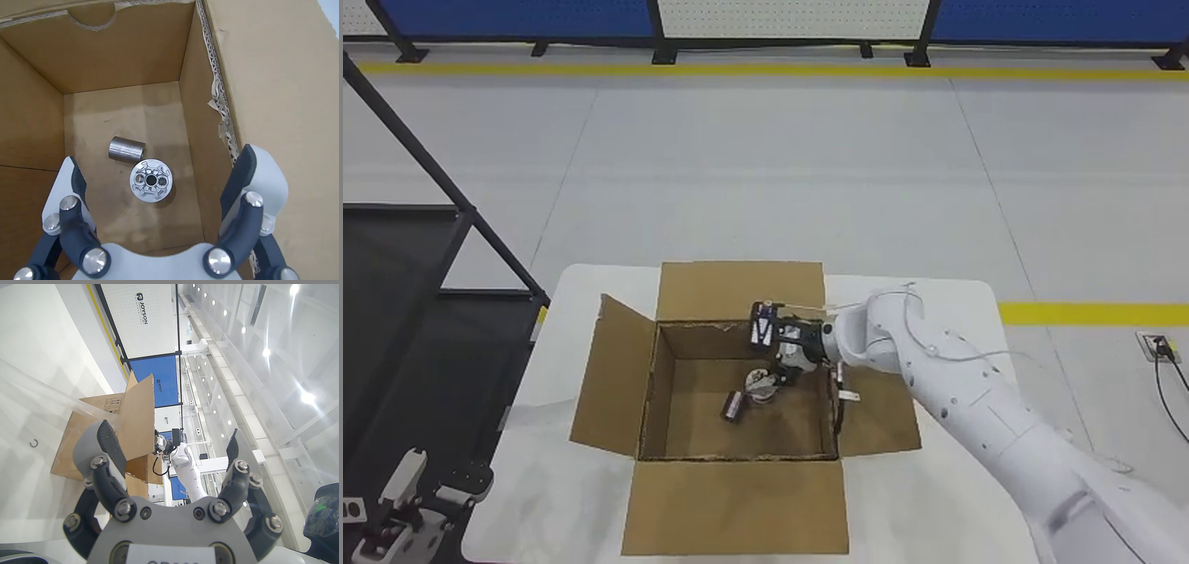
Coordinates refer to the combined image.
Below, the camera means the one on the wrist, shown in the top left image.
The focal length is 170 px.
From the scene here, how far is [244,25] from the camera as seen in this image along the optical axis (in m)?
0.15

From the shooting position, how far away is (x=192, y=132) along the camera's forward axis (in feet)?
0.83

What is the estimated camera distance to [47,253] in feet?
0.22

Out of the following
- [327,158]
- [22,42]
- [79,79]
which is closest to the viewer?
[327,158]

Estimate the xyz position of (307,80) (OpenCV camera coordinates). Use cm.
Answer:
(12.0, -5.1, 13.9)

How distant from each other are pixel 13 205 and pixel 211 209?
0.22 m

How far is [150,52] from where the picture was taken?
22.8 centimetres

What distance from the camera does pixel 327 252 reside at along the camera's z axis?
0.11 metres

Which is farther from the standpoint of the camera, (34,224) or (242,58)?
(34,224)

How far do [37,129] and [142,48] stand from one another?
0.593ft

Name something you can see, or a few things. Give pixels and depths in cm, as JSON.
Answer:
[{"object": "box", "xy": [128, 54], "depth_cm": 22.7}]

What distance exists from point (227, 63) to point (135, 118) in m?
0.19

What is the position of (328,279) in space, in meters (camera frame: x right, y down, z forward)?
(0.116, 0.101, 0.108)

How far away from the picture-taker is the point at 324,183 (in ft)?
0.40

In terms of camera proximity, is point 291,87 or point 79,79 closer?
point 291,87

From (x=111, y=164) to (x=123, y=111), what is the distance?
0.305 ft

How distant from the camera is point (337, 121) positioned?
0.430 feet

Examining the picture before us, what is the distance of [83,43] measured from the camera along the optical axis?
0.20 metres
